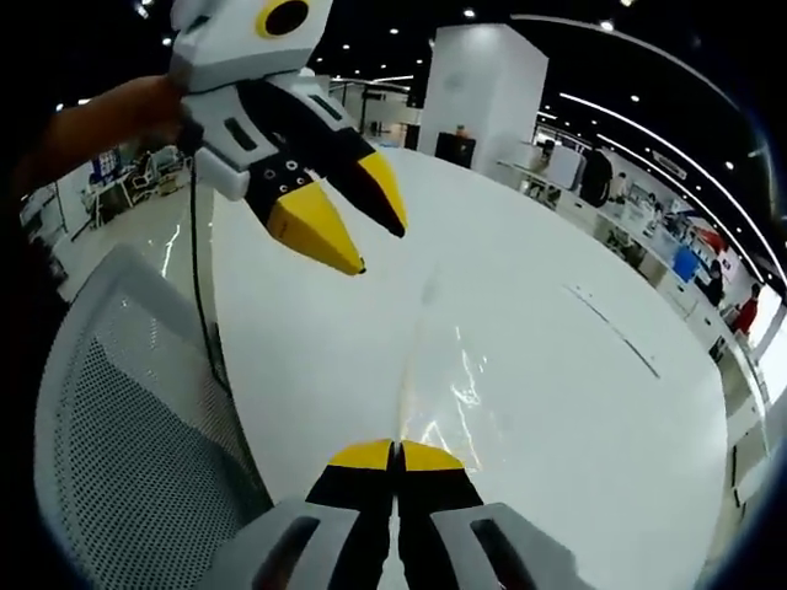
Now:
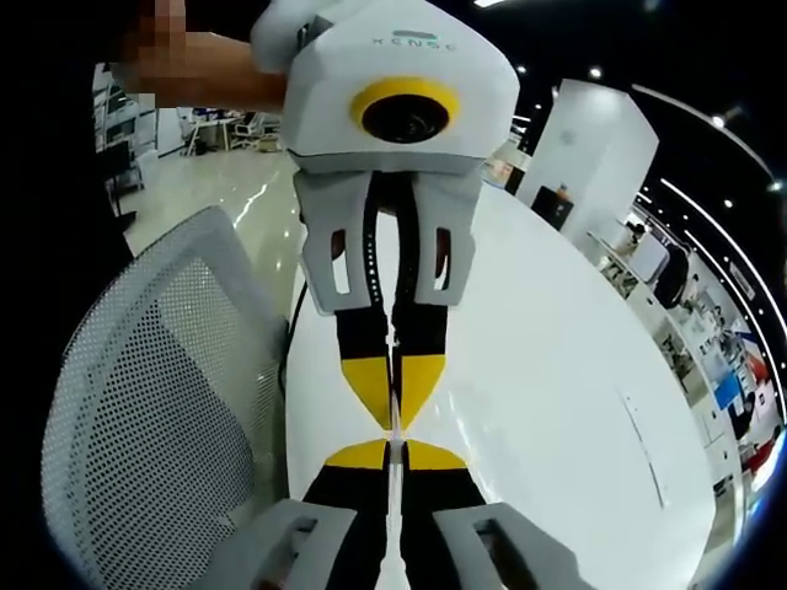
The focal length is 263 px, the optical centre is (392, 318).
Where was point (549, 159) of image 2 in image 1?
[440, 106]
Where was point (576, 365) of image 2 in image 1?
[511, 273]
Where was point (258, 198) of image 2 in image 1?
[176, 239]
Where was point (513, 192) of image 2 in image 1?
[414, 147]
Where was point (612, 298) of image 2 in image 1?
[536, 209]
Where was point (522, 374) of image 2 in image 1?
[454, 295]
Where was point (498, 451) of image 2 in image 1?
[453, 371]
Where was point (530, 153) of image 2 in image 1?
[420, 106]
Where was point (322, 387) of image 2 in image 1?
[262, 368]
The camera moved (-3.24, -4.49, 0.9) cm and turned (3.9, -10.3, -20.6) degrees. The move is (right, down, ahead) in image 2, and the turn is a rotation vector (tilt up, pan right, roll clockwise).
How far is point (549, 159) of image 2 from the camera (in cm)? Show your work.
Match in image 1: (440, 106)
Lens distortion: too large to triangulate
Estimated depth ≈ 177.5 cm
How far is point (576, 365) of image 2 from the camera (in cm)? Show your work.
Match in image 1: (511, 273)
Lens distortion: too large to triangulate
Estimated depth ≈ 39.2 cm
